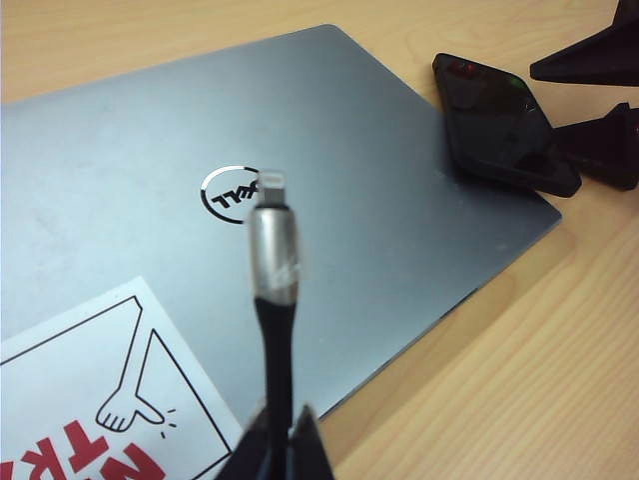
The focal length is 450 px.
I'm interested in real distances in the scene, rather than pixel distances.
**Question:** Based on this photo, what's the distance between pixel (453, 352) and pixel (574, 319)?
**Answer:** 8cm

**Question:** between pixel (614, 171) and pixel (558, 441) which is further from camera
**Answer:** Pixel (614, 171)

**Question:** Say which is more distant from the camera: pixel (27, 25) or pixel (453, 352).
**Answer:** Pixel (27, 25)

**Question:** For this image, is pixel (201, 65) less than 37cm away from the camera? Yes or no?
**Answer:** Yes

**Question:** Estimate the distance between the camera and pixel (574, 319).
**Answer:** 26cm

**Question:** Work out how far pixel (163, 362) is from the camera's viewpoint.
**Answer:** 18cm

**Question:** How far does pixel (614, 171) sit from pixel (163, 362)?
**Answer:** 32cm

